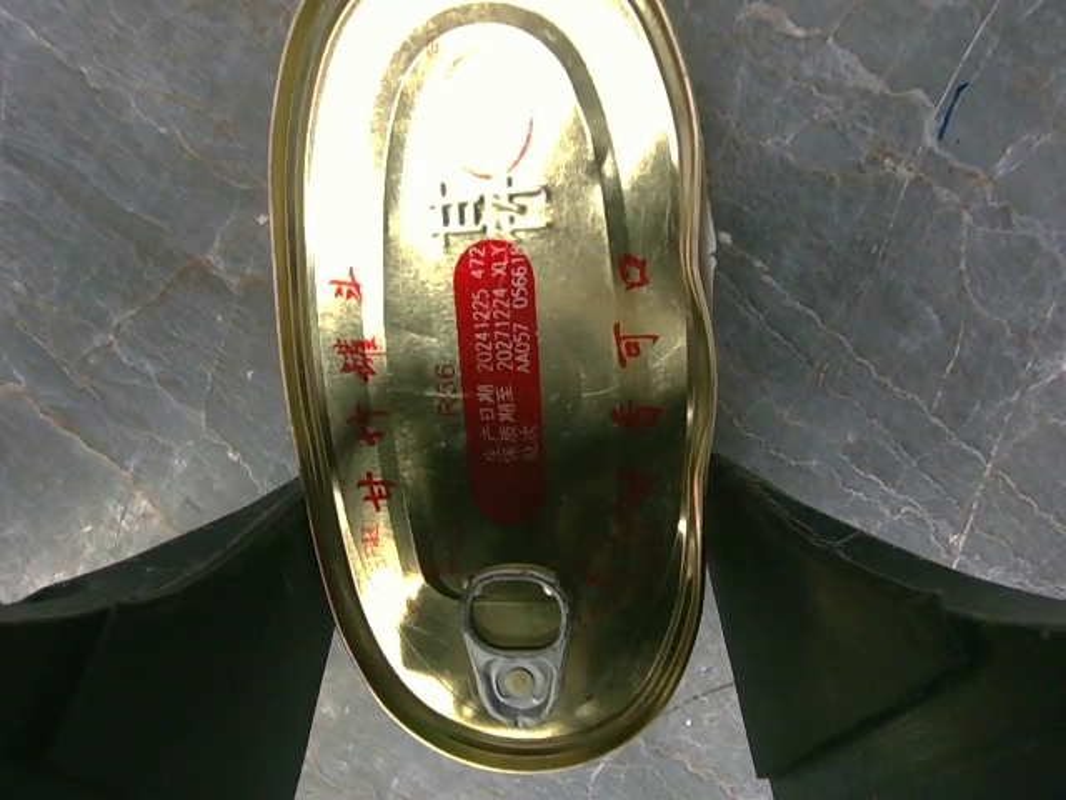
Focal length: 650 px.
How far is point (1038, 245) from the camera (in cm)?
13.5
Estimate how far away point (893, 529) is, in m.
0.152
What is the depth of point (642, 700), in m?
0.120
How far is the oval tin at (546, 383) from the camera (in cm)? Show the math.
Actual size ~ 7.3 cm
Edges: (287, 387), (714, 381)
Size in pixels = sqrt((714 - 287)**2 + (387 - 381)**2) = 427 px
Distance from the camera = focal length * actual size / size in pixels = 650 * 7.3 / 427 = 11.1 cm
